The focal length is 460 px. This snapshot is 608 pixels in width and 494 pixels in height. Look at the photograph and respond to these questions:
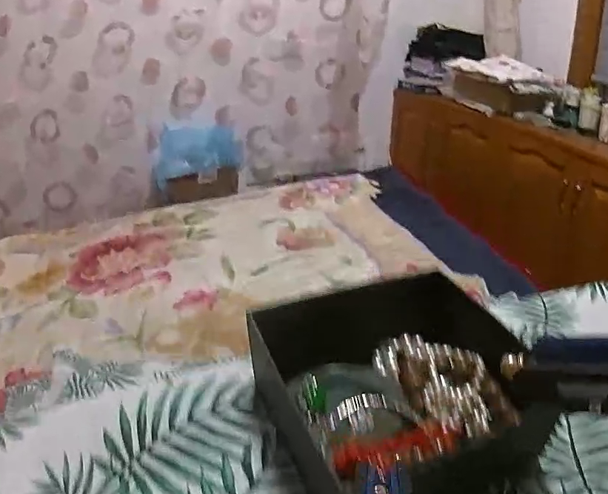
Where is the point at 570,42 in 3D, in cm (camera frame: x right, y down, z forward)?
(107.8, -98.1, 161.8)

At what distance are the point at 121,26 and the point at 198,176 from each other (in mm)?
762

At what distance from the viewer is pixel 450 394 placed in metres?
0.23

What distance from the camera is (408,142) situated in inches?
85.94

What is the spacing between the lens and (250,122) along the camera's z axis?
2.03m

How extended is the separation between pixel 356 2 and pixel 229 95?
71.7 cm

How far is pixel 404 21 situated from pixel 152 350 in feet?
6.51

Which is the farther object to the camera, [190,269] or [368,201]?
[368,201]

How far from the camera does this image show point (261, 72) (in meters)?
1.96

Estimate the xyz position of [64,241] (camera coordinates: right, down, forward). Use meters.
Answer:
(-0.679, -0.055, 1.170)

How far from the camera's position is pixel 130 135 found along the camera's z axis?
1.85 meters

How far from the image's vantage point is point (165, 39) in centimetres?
174.5

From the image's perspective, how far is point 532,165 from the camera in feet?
4.80

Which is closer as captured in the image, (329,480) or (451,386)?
(329,480)

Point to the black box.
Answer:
(285,376)

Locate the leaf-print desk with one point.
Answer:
(87, 472)

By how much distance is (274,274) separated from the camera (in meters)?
0.97

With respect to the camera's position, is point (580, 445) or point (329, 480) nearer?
point (329, 480)

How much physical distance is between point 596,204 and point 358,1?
1.40 meters
